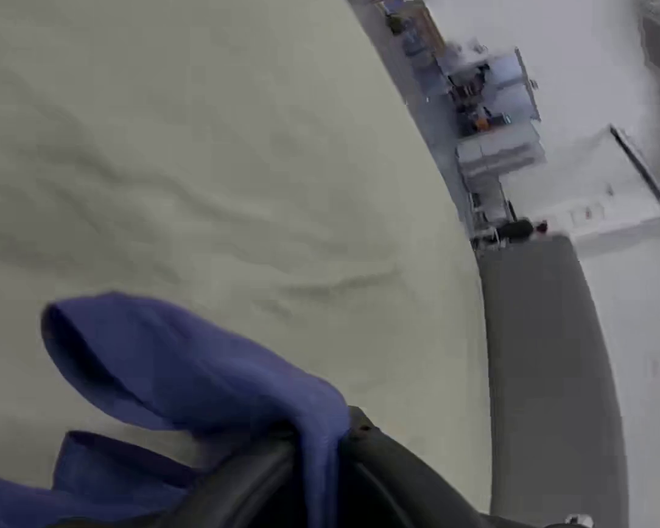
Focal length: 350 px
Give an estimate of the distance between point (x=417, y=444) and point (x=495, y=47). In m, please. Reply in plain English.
That's roughly 7.42 m.

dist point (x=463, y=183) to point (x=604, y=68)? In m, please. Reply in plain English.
Looks like 4.24 m.

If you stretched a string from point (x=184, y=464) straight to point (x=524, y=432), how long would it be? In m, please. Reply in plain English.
They're about 1.25 m apart.

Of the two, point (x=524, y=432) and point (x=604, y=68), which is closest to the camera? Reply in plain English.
Closer: point (x=524, y=432)

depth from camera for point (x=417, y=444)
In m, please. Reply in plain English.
Its depth is about 0.58 m.

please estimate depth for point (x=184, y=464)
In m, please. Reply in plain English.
It's 0.22 m away.

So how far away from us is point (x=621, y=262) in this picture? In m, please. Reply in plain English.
Somewhere near 6.28 m.

